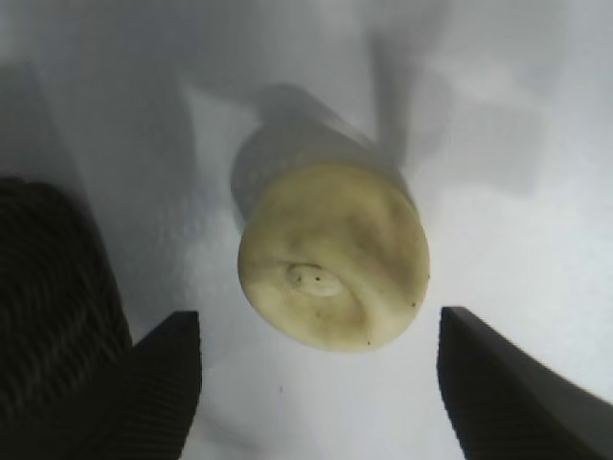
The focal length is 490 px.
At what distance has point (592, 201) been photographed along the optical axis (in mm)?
150

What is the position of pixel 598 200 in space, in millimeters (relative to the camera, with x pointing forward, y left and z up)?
(150, -87, 6)

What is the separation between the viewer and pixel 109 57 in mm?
162

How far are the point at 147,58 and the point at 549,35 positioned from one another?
4.72 inches

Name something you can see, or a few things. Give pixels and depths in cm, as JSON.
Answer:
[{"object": "egg yolk pastry", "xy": [333, 261], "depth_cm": 13.7}]

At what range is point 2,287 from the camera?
14.1cm

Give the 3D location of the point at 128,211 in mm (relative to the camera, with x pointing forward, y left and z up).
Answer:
(184, 68, 3)

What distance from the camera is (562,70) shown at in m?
0.14

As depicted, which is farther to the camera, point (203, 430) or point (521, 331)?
point (203, 430)

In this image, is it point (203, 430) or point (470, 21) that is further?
point (203, 430)

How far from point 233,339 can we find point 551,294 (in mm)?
119

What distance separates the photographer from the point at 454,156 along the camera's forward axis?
0.501 ft

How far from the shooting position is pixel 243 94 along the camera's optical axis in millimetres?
158

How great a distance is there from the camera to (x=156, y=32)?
156 millimetres

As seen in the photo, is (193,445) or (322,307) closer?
(322,307)

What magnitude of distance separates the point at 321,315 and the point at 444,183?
58 mm

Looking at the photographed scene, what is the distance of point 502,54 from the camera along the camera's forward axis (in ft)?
0.46

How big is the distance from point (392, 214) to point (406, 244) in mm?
10
